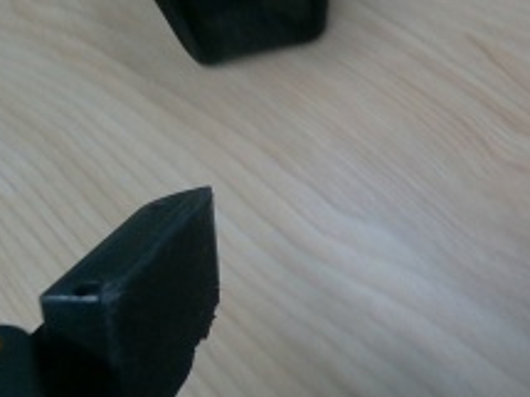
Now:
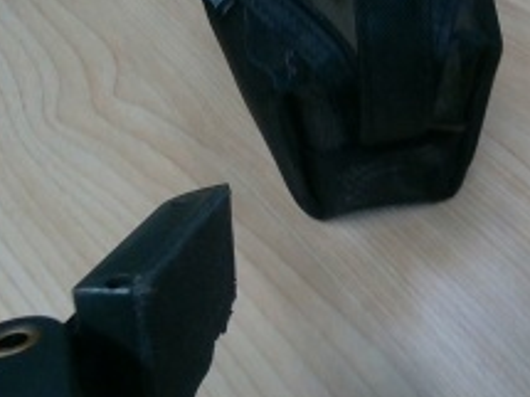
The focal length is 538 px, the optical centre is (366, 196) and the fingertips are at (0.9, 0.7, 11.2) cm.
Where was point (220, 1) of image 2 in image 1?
out of view
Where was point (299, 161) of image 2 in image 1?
[180, 8]
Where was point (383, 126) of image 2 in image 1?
out of view
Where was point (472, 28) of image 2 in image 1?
out of view
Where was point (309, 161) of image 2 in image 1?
[188, 8]
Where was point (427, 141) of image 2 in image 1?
out of view
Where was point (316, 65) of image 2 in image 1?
out of view
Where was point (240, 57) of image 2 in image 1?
out of view
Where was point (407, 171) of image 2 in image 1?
[272, 14]
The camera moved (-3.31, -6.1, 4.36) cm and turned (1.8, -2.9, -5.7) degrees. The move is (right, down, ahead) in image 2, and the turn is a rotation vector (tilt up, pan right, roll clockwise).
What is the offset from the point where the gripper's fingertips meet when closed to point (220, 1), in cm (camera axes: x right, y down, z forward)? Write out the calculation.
Match in image 1: out of view, so can't triangulate
Depth by eye ≈ 15.5 cm
Right of the camera = (x − centre x) × depth / focal length = (220 − 366) × 15.5 / 538 = -4.2 cm
Down from the camera = (y − centre y) × depth / focal length = (1 − 196) × 15.5 / 538 = -5.6 cm
Offset = (right, down, depth) − fingertips = (-4.2, -5.6, 15.5) − (0.9, 0.7, 11.2) = (-5.1, -6.3, 4.3) cm
Between the fingers? no
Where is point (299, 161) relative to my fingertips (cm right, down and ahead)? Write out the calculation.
Match in image 1: (180, 8)
Lens distortion: small
Without the rotation = (180, 8) rotated by (-1.8, 2.9, 5.7) degrees = (230, 14)
Parallax in y = 14 − 161 = -147 px
Pixels from centre = 14 − 196 = -182 px
Depth = (focal length × move down − pixels from centre × move ahead) / parallax = (538 × (-6.1) − (-182) × 4.36) / (-147) = (-3281.8 − (-793.52)) / (-147) = -2488.28 / (-147) = 16.9 cm
Right of the camera = (x − centre x) × depth / focal length = (299 − 366) × 16.9 / 538 = -2.1 cm
Down from the camera = (y − centre y) × depth / focal length = (161 − 196) × 16.9 / 538 = -1.1 cm
Offset = (right, down, depth) − fingertips = (-2.1, -1.1, 16.9) − (0.9, 0.7, 11.2) = (-3.0, -1.8, 5.7) cm
Between the fingers? no
